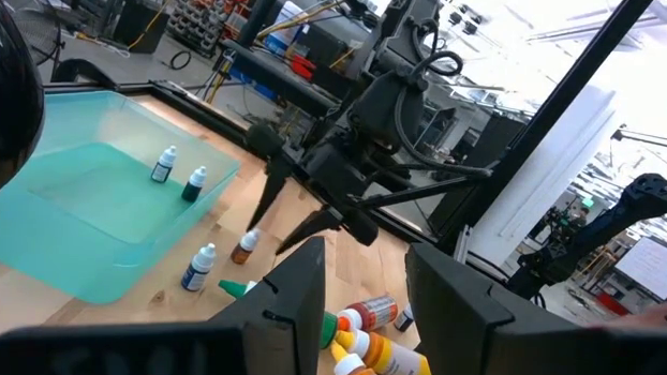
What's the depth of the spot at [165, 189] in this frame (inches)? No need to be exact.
Maybe 19 inches.
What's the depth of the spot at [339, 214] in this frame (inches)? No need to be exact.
Somewhere near 15 inches.
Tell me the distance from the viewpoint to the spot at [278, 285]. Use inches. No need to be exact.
About 3 inches from the camera.
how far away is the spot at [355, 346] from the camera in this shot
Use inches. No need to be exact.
The spot at [355, 346] sits about 13 inches away.
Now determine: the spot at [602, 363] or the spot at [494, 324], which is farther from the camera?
My answer is the spot at [494, 324].
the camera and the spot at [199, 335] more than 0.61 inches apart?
Yes.
